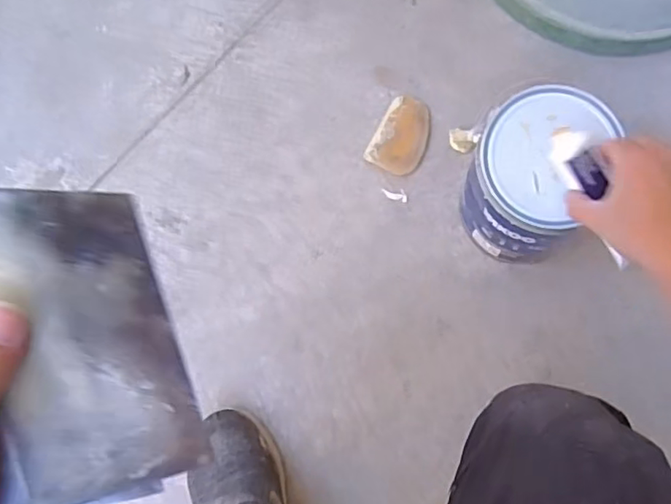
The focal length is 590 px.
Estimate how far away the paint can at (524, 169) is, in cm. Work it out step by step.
Edges: (575, 87), (490, 256)
Actual size ≈ 20.8 cm
Size in pixels = √((575 - 490)² + (256 - 87)²) = 189 px
Distance from the camera = focal length × actual size / size in pixels = 590 × 20.8 / 189 = 64.9 cm
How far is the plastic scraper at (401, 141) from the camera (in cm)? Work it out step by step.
Edges: (421, 100), (384, 172)
Actual size ≈ 10.2 cm
Size in pixels = √((421 - 384)² + (172 - 100)²) = 81 px
Distance from the camera = focal length × actual size / size in pixels = 590 × 10.2 / 81 = 74.3 cm
